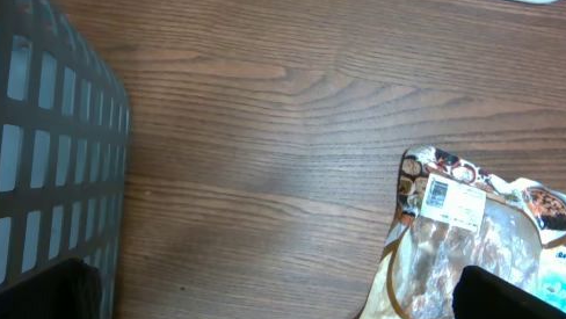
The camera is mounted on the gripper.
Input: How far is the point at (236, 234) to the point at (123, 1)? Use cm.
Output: 25.0
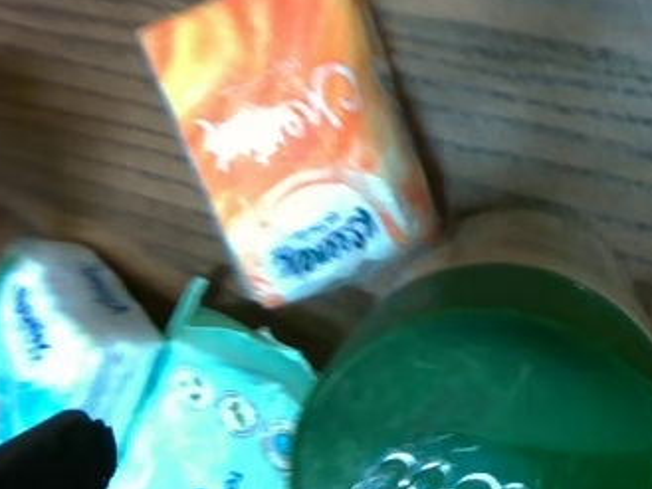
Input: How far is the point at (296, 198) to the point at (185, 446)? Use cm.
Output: 8.5
